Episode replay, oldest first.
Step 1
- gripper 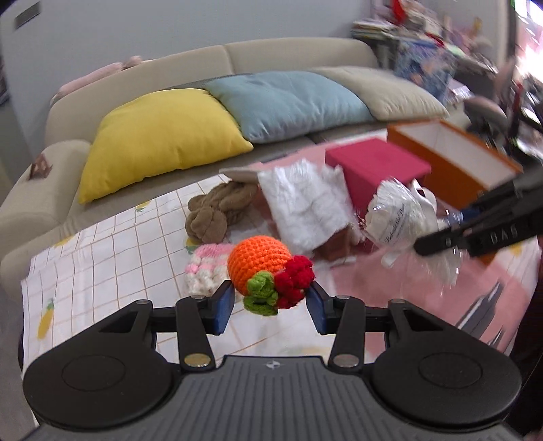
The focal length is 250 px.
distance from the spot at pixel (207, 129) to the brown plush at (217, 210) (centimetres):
26.4
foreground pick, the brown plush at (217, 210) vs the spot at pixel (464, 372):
spot at pixel (464, 372)
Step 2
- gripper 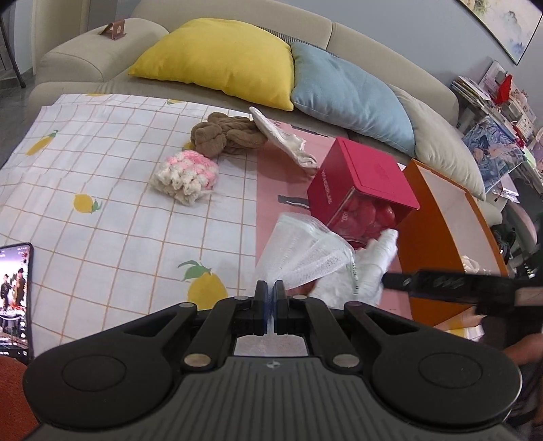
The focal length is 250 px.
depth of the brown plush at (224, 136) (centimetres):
37.9
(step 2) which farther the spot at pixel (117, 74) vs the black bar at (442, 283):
spot at pixel (117, 74)
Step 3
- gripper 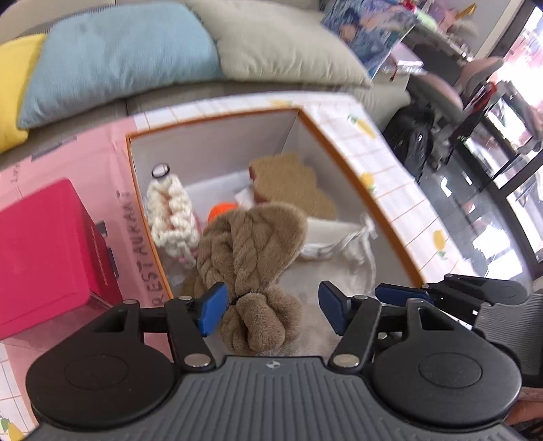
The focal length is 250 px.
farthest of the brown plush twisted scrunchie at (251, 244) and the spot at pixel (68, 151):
spot at pixel (68, 151)
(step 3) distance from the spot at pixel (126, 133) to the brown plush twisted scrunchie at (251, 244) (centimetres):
31.1
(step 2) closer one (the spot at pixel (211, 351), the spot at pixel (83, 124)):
spot at pixel (211, 351)
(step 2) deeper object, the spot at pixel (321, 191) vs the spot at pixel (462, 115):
spot at pixel (462, 115)
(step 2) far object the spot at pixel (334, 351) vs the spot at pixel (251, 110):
spot at pixel (251, 110)
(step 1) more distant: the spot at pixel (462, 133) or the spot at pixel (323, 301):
spot at pixel (462, 133)
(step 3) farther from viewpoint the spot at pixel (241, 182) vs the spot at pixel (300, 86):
spot at pixel (300, 86)
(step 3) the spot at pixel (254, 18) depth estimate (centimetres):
45.5
